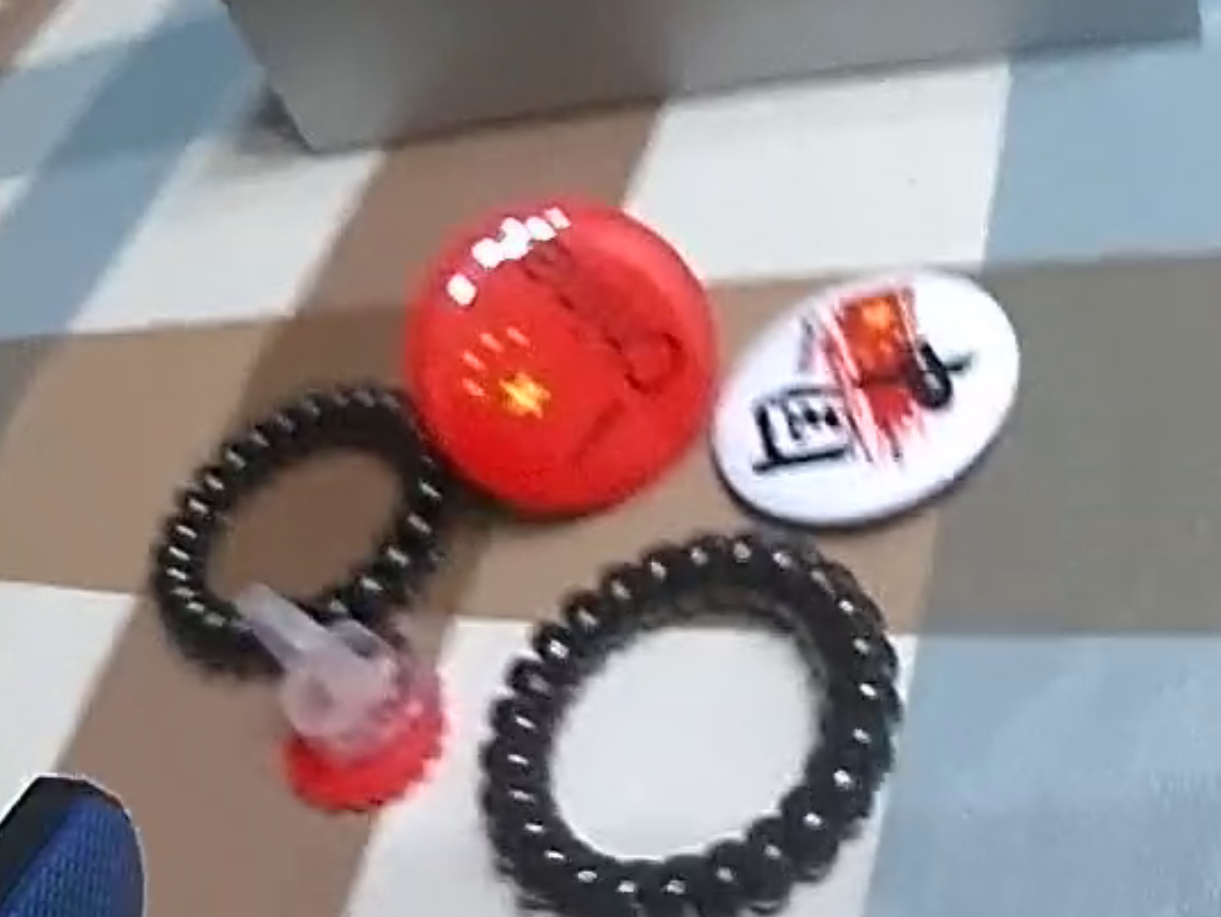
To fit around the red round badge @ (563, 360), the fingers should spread 4.2 cm.
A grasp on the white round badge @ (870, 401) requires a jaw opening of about 4.2 cm.
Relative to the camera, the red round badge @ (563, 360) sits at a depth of 18.9 cm.
